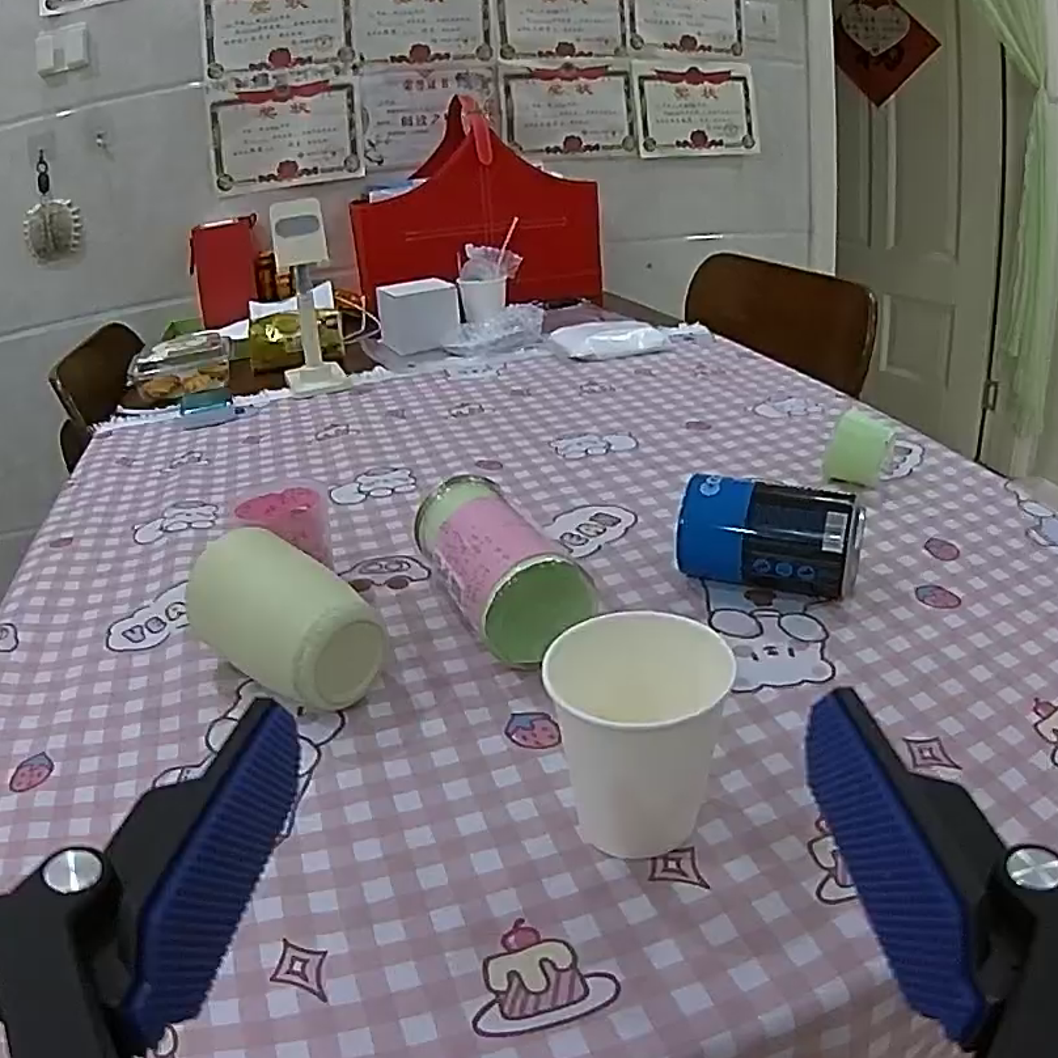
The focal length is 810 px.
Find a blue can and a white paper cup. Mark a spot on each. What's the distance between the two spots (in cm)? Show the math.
Blue can: at (741, 530), depth ≈ 47.2 cm
White paper cup: at (640, 684), depth ≈ 33.0 cm
Offset in the image plane ≈ 9.6 cm
Depth offset = 47.2 − 33.0 = 14.2 cm
Distance = √(offset in the image plane² + depth offset²) = √(9.6² + 14.2²) = 17.1 cm
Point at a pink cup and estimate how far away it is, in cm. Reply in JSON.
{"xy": [291, 512], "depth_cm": 48.4}
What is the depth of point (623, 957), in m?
0.267
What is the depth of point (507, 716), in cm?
40.4
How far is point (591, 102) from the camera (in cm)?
144.5
